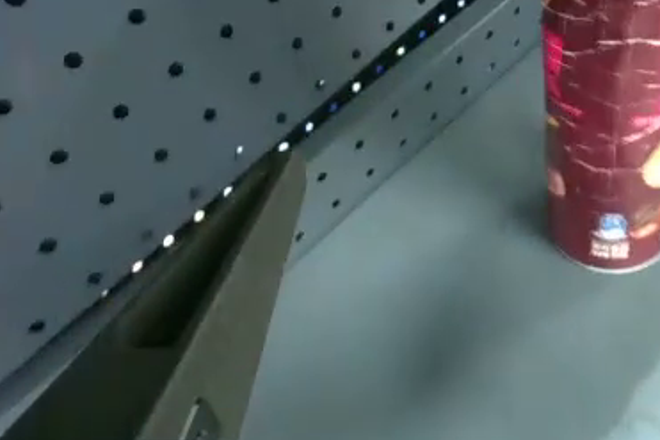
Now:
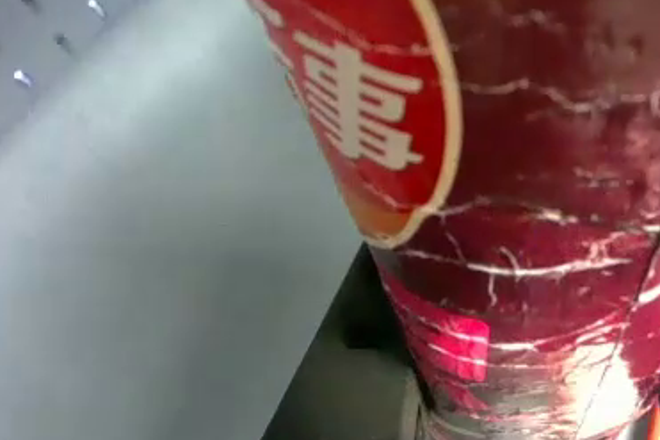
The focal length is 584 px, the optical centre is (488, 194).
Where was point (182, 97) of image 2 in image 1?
hidden
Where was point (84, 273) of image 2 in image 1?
[478, 245]
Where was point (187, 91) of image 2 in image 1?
hidden
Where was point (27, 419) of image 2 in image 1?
[430, 345]
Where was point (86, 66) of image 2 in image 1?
[495, 80]
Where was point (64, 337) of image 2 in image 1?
[460, 291]
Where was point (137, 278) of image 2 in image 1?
[518, 262]
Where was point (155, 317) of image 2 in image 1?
[528, 297]
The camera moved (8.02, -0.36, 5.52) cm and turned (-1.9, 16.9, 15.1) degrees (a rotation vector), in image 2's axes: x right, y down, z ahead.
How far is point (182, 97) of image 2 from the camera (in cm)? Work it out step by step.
In image 1: hidden, so can't triangulate
Estimated depth ≈ 28.2 cm
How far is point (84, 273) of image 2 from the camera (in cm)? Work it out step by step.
In image 1: (478, 245)
Lens distortion: small
With the camera's turn undone = (478, 245) rotated by (1.9, -16.9, -15.1) degrees = (314, 252)
Shift in x = 314 - 84 = 230 px
Pixels from centre = 314 - 488 = -174 px
Depth = (focal length × move right - pixels from centre × move ahead) / shift = (584 × 8.02 - (-174) × 5.52) / 230 = (4683.68 - (-960.48)) / 230 = 5644.16 / 230 = 24.5 cm
